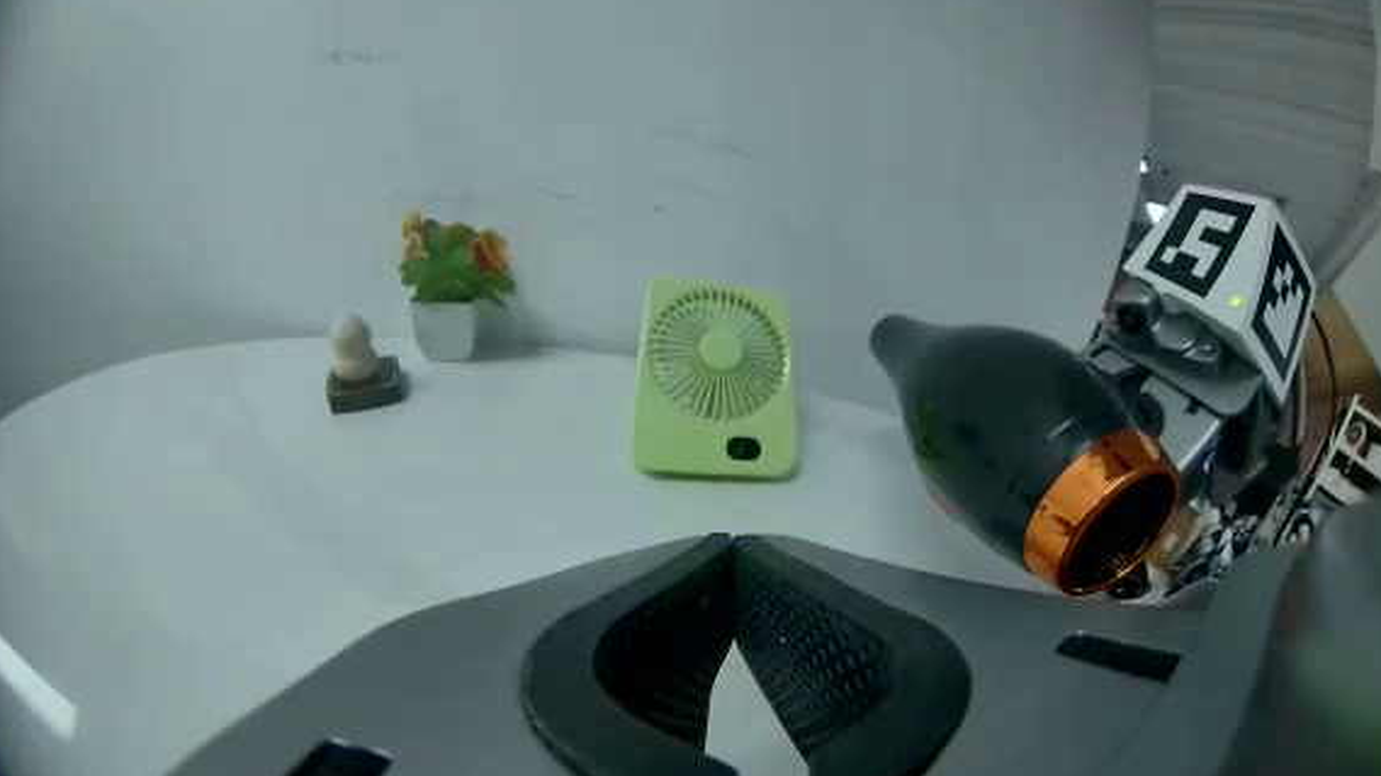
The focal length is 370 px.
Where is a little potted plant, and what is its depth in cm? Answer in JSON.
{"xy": [455, 263], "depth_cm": 28.6}
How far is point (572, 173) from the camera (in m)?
0.36
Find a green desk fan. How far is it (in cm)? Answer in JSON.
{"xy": [716, 358], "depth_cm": 28.4}
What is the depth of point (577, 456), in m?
0.26
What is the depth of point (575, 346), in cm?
42.4
